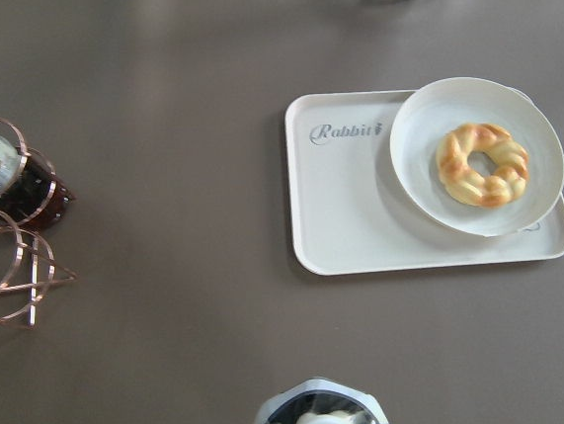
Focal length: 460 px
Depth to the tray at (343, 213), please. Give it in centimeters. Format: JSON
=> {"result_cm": 50.1}
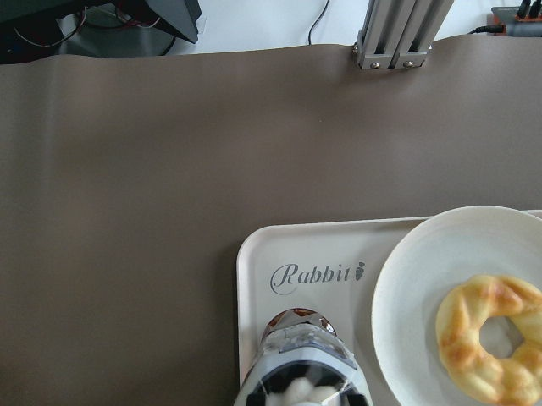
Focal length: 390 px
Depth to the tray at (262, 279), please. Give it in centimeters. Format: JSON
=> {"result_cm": 36.0}
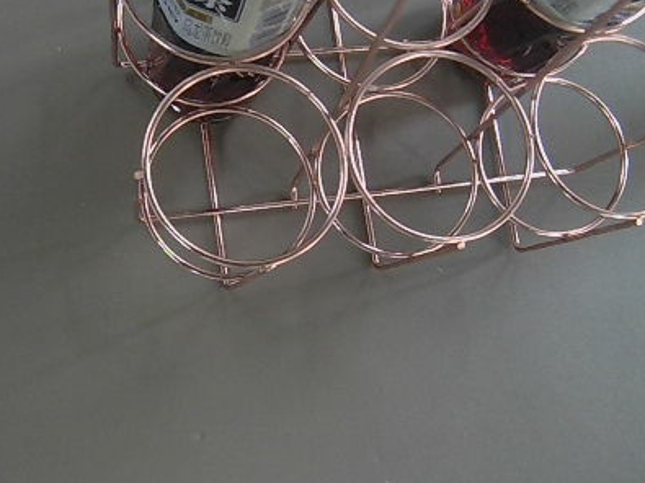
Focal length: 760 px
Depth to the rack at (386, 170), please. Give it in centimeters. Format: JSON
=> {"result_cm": 45.3}
